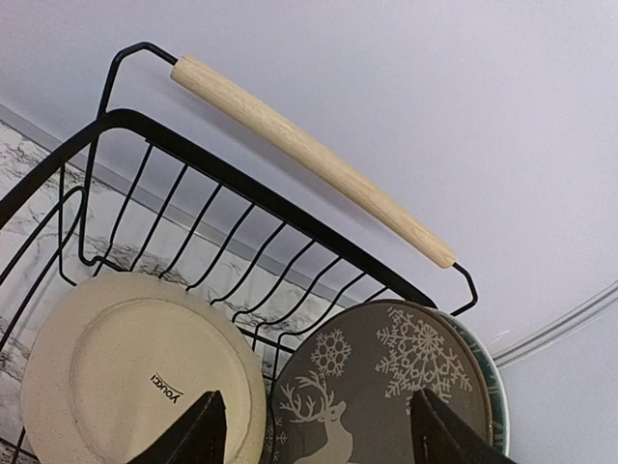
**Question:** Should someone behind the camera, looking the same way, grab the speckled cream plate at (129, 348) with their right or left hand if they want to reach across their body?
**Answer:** Right

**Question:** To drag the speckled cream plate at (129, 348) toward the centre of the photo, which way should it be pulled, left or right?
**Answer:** Right

